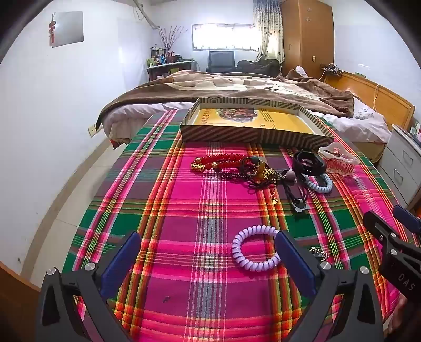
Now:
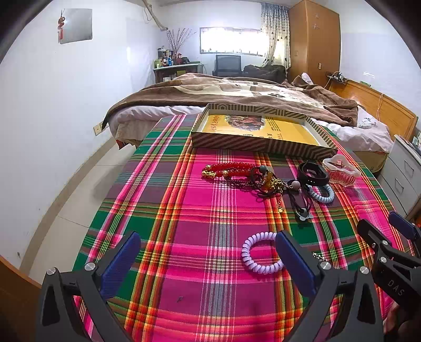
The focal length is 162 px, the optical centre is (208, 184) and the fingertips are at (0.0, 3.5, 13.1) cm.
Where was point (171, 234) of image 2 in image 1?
[157, 230]
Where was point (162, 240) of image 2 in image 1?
[148, 237]
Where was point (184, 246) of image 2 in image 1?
[171, 243]
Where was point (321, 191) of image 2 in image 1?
[318, 180]
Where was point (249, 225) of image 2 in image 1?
[241, 219]
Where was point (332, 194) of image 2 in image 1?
[330, 183]
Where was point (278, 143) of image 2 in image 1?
[271, 133]
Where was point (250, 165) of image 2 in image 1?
[241, 156]
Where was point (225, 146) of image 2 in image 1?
[216, 138]
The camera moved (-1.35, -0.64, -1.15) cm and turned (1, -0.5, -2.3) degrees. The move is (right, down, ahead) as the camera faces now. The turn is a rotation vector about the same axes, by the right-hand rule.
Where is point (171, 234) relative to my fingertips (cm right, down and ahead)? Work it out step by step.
Same point in image 1: (157, 230)
Lens distortion: small
With the camera's turn undone = (157, 230) rotated by (-1, 0.5, 2.3) degrees = (156, 231)
Shift in x = 156 − 171 = -15 px
Pixels from centre = 156 − 208 = -52 px
Depth = (focal length × move right − pixels from centre × move ahead) ÷ shift = (162 × (-1.35) − (-52) × (-1.15)) ÷ (-15) = (-218.7 − 59.8) ÷ (-15) = -278.5 ÷ (-15) = 18.6 cm
Right of the camera ≈ -4.5 cm
Down from the camera ≈ 6.1 cm
From the fingertips = (right, down, depth) − fingertips = (-4.5, 6.1, 18.6) − (0.0, 3.5, 13.1) = (-4.5, 2.6, 5.5) cm
Would the fingertips close on that exact spot? no
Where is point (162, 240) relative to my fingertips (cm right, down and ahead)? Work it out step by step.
Same point in image 1: (148, 237)
Lens distortion: too large to triangulate
Estimated depth ≈ 17.4 cm
Right of the camera ≈ -5.4 cm
Down from the camera ≈ 6.5 cm
From the fingertips = (right, down, depth) − fingertips = (-5.4, 6.5, 17.4) − (0.0, 3.5, 13.1) = (-5.4, 3.0, 4.3) cm
Would the fingertips close on that exact spot? no
